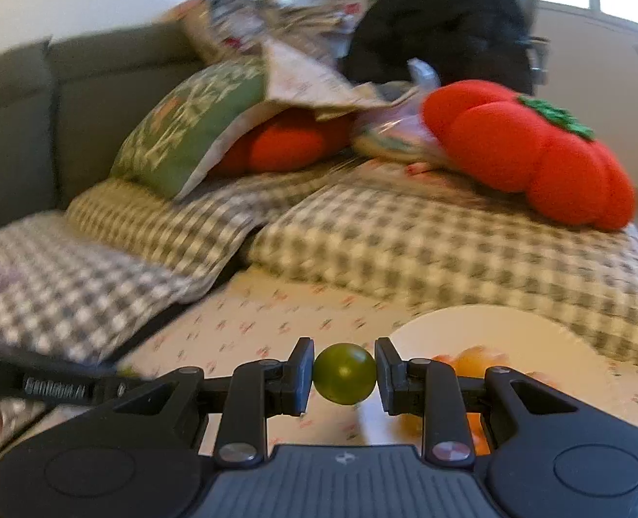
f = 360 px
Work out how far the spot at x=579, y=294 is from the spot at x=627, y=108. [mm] 2045 millimeters
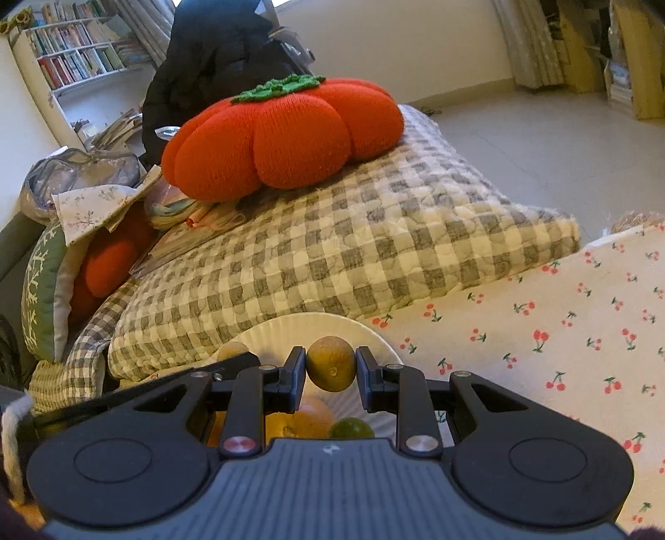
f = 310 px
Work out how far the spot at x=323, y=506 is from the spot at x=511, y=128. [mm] 1677 millimeters
